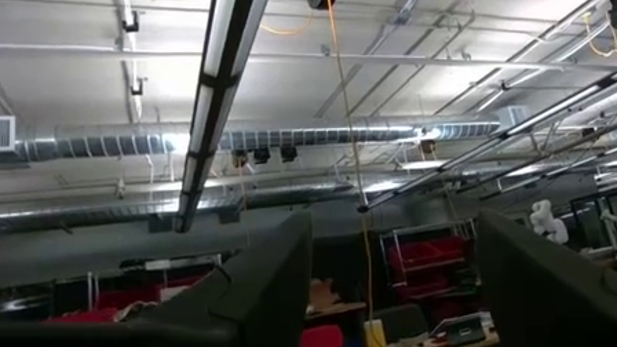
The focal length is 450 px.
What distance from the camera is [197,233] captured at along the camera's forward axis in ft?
17.949

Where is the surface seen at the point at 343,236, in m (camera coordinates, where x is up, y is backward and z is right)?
(-0.721, -5.174, 0.418)

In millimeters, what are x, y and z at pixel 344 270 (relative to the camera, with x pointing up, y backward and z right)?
(-1074, -4977, 417)

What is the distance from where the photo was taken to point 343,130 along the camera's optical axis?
4325mm

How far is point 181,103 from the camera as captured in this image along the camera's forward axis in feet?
12.617

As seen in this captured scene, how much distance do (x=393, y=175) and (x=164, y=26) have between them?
327.7 cm

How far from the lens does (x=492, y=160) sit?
207.46 inches

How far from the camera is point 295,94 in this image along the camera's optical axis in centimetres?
396.5

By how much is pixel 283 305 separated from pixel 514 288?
0.044 meters

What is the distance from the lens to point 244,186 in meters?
5.143

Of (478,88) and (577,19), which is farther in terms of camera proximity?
(478,88)

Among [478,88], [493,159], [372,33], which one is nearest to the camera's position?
[372,33]

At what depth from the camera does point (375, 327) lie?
2.650 metres

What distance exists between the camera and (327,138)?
14.265 feet

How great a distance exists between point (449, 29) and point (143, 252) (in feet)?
13.621

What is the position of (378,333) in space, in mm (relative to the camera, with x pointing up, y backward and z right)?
(-942, -2627, 414)

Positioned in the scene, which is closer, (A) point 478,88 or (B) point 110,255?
(A) point 478,88

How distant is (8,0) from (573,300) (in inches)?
124.45

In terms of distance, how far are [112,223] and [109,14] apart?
10.597ft

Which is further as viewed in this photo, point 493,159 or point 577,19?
point 493,159

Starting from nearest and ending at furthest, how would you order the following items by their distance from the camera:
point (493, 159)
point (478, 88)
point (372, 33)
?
1. point (372, 33)
2. point (478, 88)
3. point (493, 159)

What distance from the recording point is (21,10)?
8.632 ft

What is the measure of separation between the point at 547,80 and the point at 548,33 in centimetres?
100.7
